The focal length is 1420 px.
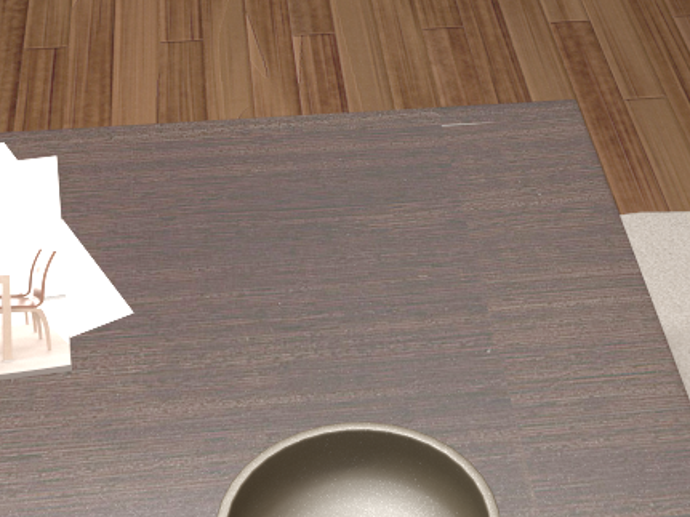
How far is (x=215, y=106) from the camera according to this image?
267cm

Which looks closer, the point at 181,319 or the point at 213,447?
the point at 213,447

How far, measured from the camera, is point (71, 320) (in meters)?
1.38

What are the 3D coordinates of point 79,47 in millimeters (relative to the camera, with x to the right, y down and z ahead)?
(-510, -404, 2828)

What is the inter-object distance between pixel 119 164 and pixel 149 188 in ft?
0.19

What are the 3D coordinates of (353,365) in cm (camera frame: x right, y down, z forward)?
(1, 10, 133)

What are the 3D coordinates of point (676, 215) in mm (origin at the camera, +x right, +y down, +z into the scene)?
(562, -74, 2391)

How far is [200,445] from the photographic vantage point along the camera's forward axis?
1252 mm

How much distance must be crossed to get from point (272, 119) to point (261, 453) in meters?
0.59

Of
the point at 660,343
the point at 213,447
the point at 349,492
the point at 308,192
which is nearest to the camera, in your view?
the point at 349,492

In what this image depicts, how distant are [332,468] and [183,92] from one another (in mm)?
1631

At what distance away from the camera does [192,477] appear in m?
1.22

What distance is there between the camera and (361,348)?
4.41 feet

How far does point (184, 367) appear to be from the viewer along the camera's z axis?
52.3 inches

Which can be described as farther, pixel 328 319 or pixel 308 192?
pixel 308 192

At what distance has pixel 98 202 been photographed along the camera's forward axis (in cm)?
152

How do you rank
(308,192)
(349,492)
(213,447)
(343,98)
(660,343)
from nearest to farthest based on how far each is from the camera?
(349,492) → (213,447) → (660,343) → (308,192) → (343,98)

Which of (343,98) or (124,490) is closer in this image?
(124,490)

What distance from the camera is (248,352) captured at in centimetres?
134

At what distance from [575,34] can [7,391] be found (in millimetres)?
1815

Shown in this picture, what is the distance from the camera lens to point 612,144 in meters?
2.56

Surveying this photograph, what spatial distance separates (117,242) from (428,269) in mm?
318

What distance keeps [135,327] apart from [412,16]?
167 centimetres
